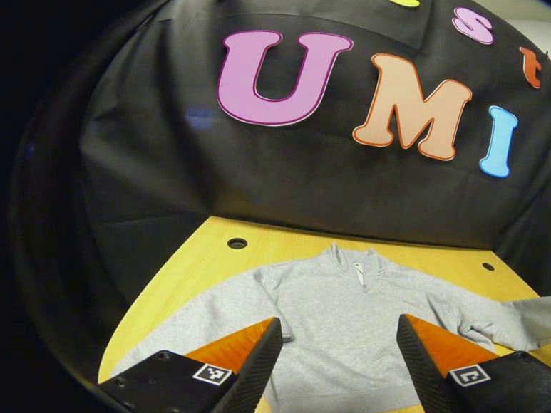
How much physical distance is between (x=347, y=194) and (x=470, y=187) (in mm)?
404

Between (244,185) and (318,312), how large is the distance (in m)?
0.423

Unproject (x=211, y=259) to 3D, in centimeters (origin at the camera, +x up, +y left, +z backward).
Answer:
(-13.9, 16.1, -52.8)

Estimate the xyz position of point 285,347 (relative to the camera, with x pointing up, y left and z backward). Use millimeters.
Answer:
(-250, 2, -298)

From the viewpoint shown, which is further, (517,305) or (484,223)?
(484,223)

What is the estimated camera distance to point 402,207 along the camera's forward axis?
0.578 metres

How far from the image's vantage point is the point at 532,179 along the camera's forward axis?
42.7 cm

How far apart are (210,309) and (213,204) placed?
0.388 m

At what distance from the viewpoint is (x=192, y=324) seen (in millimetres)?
340

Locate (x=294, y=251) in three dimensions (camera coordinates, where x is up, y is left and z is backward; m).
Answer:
(-0.132, -0.046, -0.586)

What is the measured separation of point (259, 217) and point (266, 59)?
0.503 metres

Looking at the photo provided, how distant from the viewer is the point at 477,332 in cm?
26.5

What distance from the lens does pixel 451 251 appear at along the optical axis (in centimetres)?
58.4

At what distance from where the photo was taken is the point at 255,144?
0.576 meters

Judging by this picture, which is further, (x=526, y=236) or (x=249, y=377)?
(x=526, y=236)

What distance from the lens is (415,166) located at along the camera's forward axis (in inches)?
20.65

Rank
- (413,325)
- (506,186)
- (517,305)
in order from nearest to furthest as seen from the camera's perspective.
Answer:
1. (413,325)
2. (517,305)
3. (506,186)

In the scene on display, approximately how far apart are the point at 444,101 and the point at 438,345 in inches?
25.55

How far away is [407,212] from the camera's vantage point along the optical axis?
0.581 meters

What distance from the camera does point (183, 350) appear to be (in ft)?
0.930

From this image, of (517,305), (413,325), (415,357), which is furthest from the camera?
(517,305)

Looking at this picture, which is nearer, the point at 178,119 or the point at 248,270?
the point at 248,270

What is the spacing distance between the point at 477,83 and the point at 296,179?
641mm
